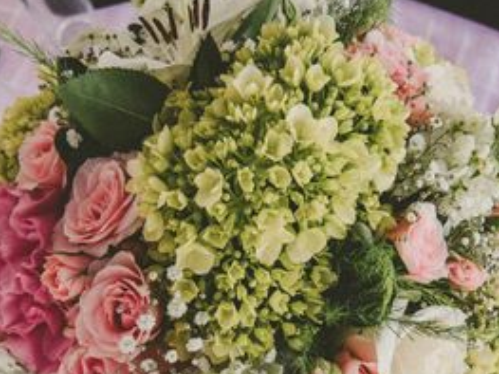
From the green hydrangea bloom located at (268, 185) to the floral centerpiece located at (245, 283) it is 6.6 cm.
From where the picture was taken, the floral centerpiece located at (245, 283) is about 78.0 cm away.
In this image, the depth of the green hydrangea bloom located at (268, 185) is roughly 76.1 cm.
Measured in 3D, the distance from the point at (234, 367) to the point at (314, 183) is 13.0 cm.
